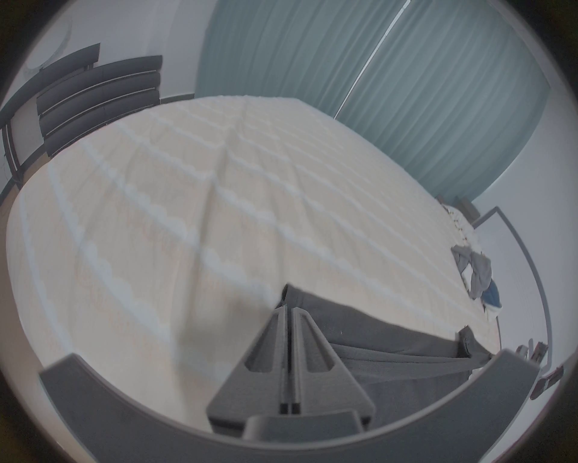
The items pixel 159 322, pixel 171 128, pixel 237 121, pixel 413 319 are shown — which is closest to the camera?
pixel 159 322

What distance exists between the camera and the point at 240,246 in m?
0.150

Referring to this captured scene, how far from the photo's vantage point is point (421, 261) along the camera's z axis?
0.284m

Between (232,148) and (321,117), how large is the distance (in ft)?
2.510

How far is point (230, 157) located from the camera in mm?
225

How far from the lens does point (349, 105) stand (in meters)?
1.005

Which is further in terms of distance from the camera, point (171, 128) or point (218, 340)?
point (171, 128)

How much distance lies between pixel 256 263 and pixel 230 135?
0.853 ft

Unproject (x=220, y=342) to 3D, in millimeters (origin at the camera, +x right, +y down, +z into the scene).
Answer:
(-51, 83, 98)

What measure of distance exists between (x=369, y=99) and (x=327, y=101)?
343mm

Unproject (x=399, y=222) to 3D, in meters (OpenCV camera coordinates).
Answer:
(0.274, -0.024, 0.335)

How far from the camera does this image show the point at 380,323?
152 millimetres

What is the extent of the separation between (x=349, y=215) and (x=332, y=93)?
1338 millimetres

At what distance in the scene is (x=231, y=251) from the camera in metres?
0.143

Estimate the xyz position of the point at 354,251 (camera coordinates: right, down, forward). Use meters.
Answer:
(0.095, 0.027, 0.211)

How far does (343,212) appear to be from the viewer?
9.96 inches

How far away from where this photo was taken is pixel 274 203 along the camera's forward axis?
202 millimetres

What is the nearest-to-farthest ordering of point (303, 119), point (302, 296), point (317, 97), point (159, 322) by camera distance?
point (159, 322) < point (302, 296) < point (303, 119) < point (317, 97)

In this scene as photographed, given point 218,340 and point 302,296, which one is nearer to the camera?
point 218,340

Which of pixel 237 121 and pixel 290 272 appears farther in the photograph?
pixel 237 121

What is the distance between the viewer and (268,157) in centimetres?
26.4

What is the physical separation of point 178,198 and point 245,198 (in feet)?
0.259

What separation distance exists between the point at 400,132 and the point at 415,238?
1241mm
